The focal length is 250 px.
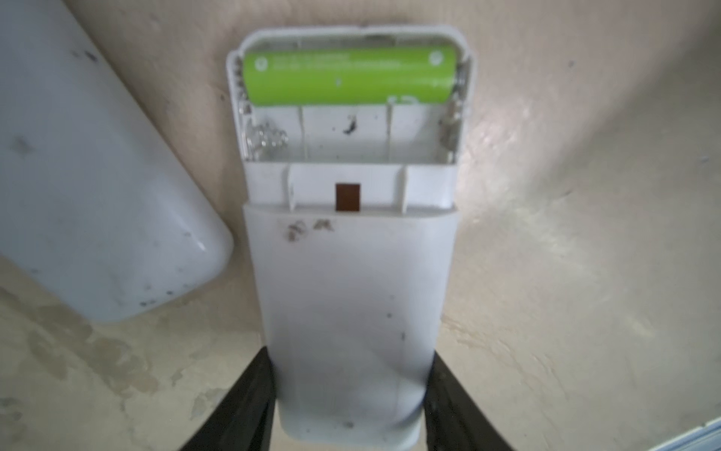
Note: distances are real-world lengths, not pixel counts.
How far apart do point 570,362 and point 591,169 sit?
3.79 inches

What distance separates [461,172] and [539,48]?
0.035 metres

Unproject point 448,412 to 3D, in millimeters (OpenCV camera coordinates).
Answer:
(29, 51, 71)

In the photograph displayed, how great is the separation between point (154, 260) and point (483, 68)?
0.104 meters

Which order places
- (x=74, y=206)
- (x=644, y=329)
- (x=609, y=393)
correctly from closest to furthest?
(x=74, y=206)
(x=644, y=329)
(x=609, y=393)

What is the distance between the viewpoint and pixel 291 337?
0.074 metres

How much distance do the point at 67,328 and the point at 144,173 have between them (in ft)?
0.308

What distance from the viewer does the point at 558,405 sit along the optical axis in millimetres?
139

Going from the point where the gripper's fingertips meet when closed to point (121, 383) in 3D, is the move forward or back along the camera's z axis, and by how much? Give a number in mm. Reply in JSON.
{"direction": "forward", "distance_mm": 25}

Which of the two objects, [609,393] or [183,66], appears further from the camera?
[609,393]

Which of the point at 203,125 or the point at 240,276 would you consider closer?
the point at 203,125

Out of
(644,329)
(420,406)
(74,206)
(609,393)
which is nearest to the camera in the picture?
(74,206)

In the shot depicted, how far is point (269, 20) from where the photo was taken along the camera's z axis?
0.063m

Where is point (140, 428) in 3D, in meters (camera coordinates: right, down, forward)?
(-0.111, 0.106, 0.136)

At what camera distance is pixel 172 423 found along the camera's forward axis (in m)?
0.134

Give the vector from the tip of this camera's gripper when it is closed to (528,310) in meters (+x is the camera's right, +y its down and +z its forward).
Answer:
(0.079, -0.014, 0.014)

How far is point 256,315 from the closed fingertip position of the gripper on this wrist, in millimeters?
40

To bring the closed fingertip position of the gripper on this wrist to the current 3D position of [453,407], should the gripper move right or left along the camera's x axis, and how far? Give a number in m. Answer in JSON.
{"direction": "right", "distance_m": 0.030}

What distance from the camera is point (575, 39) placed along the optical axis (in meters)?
0.067

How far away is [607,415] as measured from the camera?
0.475 feet

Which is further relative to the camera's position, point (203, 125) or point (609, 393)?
point (609, 393)

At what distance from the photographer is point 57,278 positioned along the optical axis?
0.236 ft

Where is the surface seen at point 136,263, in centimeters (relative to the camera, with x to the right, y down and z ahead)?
(-5.9, 1.2, 7.1)

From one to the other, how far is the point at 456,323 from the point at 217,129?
0.114 meters

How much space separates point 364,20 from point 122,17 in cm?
5.9

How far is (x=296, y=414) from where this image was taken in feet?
0.283

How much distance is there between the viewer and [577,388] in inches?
5.23
